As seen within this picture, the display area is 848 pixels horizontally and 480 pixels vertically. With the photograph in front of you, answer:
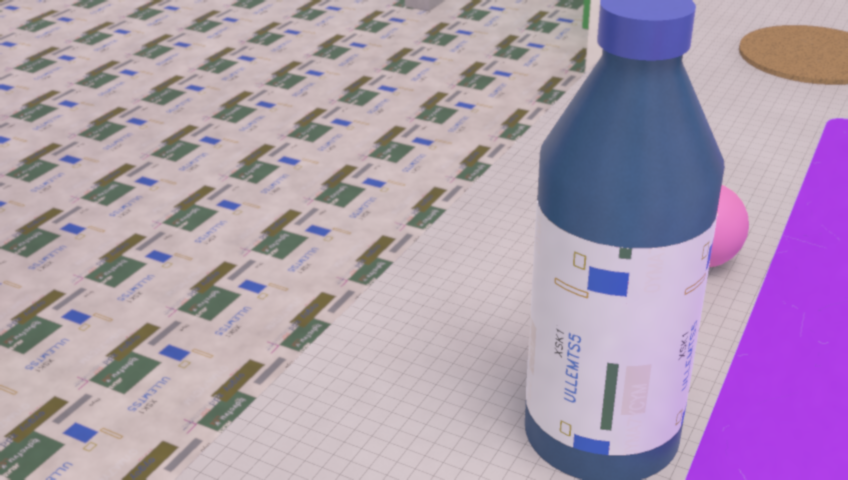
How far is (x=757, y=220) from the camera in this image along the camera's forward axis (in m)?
0.567

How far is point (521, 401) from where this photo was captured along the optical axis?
1.455ft

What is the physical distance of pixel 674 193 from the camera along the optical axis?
337 millimetres

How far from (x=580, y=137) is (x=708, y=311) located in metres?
0.186

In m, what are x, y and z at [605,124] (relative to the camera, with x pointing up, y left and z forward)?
(0.037, -0.058, 0.338)

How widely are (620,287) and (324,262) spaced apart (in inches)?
73.07

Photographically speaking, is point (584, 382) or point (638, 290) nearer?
point (638, 290)

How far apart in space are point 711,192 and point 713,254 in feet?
0.552

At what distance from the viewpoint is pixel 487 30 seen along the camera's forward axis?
3.309 m

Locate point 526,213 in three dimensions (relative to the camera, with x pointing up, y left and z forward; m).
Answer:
(0.014, -0.056, 0.575)

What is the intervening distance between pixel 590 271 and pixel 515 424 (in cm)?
10.2

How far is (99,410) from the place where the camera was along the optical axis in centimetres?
180.4

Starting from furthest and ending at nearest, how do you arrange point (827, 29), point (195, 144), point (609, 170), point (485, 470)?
point (195, 144), point (827, 29), point (485, 470), point (609, 170)

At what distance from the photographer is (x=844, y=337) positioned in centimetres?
47.8

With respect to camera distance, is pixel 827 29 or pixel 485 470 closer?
pixel 485 470

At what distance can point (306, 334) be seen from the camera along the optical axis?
198.1 cm

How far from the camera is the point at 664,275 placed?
353 mm
